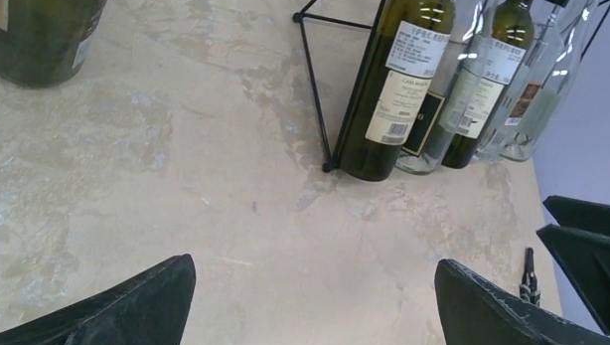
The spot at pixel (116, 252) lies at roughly 15 inches from the camera.
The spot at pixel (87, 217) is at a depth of 14 inches.
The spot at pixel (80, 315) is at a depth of 4 inches.
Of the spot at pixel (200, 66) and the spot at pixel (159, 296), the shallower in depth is the spot at pixel (159, 296).
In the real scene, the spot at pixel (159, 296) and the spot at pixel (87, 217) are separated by 11 inches, point to point.
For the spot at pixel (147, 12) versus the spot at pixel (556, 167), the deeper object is the spot at pixel (556, 167).
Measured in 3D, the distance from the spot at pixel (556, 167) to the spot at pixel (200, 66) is 29 inches.
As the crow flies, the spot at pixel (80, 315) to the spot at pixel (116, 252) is 12 inches.
